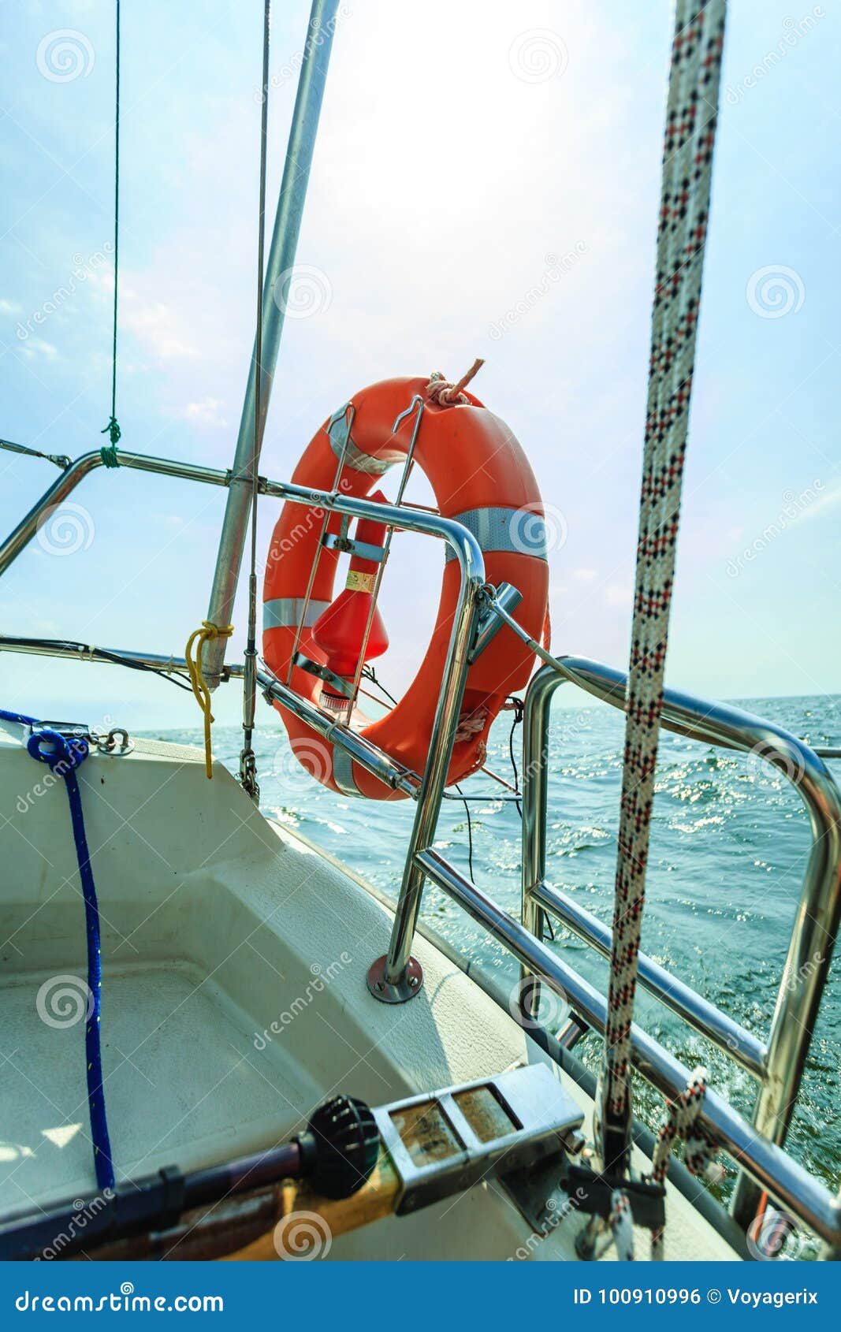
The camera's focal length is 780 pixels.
**Question:** How far from the camera would you say the orange plastic float at pixel (x=467, y=496) is?
(A) 804 millimeters (B) 506 millimeters (C) 2028 millimeters (D) 1277 millimeters
**Answer:** (D) 1277 millimeters

**Question:** How far apart, point to point, are the orange plastic float at pixel (x=467, y=496) and point (x=682, y=277)?
(A) 907 millimeters (B) 1934 millimeters (C) 4123 millimeters
**Answer:** (A) 907 millimeters

**Question:** What is the distance between the camera and the white reflective stripe on life ring at pixel (x=505, y=530)?
(A) 1244 millimeters (B) 688 millimeters (C) 380 millimeters (D) 210 millimeters
**Answer:** (A) 1244 millimeters

**Question:** checking depth order, point (x=218, y=804) or point (x=502, y=697) nearer the camera?
(A) point (x=218, y=804) (B) point (x=502, y=697)
**Answer:** (A) point (x=218, y=804)

**Question:** whether point (x=17, y=1133) is farther from the viewer than point (x=682, y=277)
(A) No (B) Yes
**Answer:** (B) Yes

